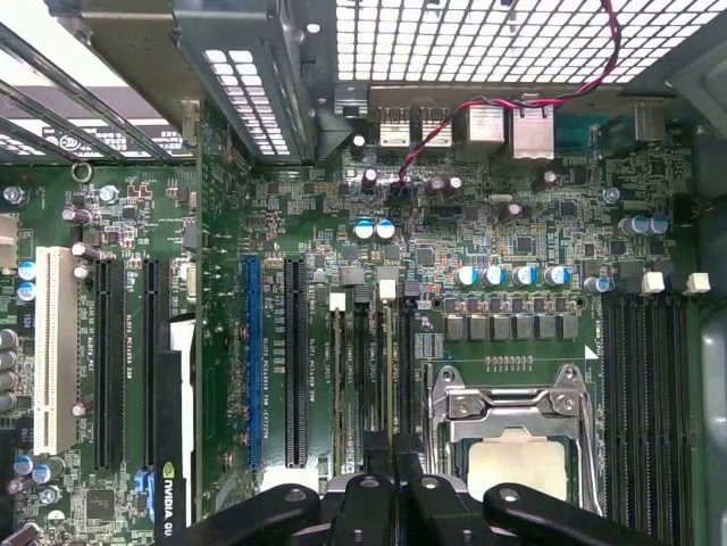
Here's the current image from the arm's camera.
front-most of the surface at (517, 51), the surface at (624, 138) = the surface at (517, 51)
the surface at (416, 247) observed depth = 20cm
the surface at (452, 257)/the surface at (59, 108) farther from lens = the surface at (452, 257)
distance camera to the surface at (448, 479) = 12cm
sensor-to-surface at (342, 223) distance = 20cm
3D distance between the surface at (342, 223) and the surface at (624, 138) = 13cm
